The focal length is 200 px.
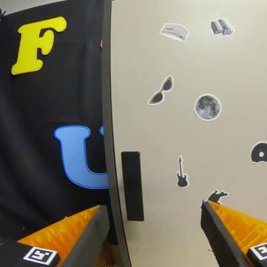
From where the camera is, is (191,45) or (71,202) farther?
(71,202)

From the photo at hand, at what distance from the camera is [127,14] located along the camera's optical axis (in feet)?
1.021

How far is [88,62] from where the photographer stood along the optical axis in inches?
30.03

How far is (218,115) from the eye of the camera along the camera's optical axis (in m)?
0.293

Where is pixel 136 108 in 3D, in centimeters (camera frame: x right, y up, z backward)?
(0.5, 4.7, -31.9)

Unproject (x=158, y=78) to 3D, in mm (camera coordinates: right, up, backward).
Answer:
(40, 100, -308)

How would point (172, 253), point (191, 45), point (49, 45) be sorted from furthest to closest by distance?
point (49, 45) → point (172, 253) → point (191, 45)

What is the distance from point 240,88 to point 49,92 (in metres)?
0.732

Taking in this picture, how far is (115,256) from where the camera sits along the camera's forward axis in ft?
2.112

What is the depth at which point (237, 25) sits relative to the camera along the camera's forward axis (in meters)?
0.270

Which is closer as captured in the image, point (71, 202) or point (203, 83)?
point (203, 83)

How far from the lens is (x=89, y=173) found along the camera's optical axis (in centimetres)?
79.7

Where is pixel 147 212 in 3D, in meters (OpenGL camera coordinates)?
(0.022, -0.162, -0.333)

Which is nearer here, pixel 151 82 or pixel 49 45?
pixel 151 82

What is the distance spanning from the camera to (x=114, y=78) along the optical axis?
0.324m

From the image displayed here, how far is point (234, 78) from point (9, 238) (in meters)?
1.175

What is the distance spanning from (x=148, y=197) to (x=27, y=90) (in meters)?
0.750

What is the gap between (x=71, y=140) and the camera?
79.2cm

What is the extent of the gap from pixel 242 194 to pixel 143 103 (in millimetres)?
248

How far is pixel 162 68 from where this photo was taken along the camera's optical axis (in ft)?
1.003

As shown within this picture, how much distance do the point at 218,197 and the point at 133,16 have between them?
15.74 inches

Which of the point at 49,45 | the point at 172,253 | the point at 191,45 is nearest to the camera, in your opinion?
the point at 191,45

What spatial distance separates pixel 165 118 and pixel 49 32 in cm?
79.7
